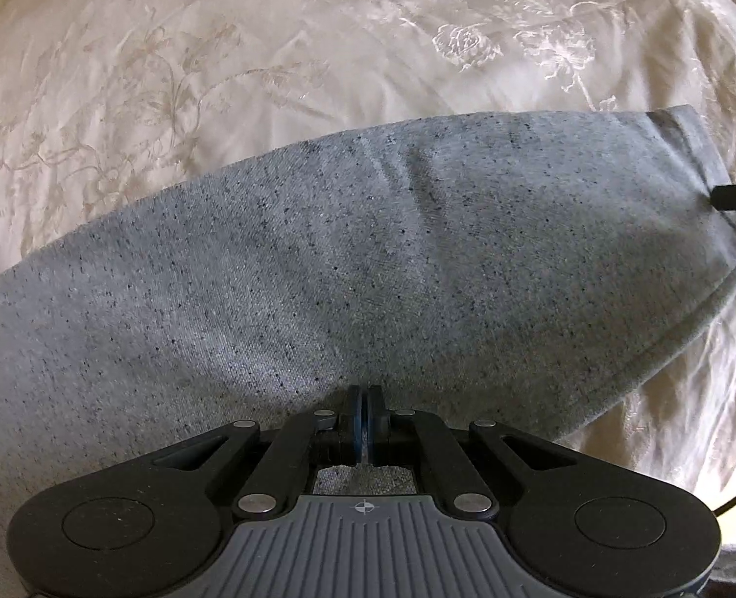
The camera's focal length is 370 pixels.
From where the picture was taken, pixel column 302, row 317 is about 14.8cm away.
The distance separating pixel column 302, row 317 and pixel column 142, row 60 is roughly 27.5cm.
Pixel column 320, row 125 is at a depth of 18.7cm.
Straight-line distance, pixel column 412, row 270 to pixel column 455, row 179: 5.2cm.
